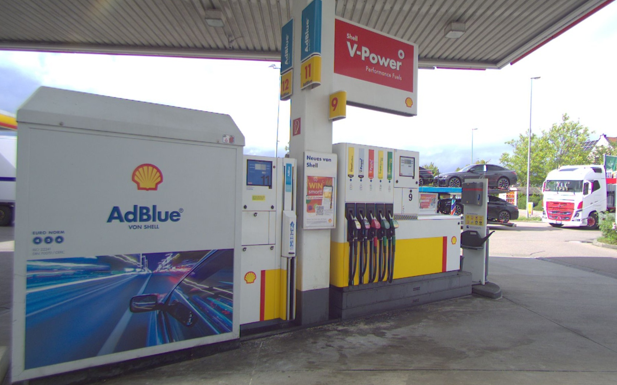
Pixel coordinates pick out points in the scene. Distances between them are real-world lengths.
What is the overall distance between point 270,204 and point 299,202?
345 mm

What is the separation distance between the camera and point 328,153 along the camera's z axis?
435 cm

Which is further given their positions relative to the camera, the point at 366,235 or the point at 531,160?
the point at 531,160

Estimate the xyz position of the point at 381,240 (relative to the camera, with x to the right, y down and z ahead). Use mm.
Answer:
(941, 590, 4603)

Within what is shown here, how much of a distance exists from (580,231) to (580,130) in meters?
46.4

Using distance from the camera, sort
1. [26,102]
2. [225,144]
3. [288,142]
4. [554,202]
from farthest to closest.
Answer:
[554,202]
[288,142]
[225,144]
[26,102]

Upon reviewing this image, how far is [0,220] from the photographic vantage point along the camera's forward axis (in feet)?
8.73

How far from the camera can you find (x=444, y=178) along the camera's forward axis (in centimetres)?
2055

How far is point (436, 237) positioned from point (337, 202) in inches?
74.2

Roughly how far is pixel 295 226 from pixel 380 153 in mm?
1497

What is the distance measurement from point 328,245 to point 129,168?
2.42 meters

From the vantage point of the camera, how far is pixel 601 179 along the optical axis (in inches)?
870

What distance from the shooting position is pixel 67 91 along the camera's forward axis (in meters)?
2.94

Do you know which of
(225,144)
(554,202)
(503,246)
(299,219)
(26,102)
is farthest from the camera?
(554,202)

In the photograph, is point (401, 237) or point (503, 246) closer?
point (401, 237)

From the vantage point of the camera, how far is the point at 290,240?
4287mm

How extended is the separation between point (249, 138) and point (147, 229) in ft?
4.20

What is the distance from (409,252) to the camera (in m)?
5.04

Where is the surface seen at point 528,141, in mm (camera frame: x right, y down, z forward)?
(47419, -10600, 76327)

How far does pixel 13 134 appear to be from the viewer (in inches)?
108

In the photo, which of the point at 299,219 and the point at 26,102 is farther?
the point at 299,219

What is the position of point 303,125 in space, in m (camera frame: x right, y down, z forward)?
(-0.05, -0.74, 4.19)

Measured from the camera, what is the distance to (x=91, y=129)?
9.78ft
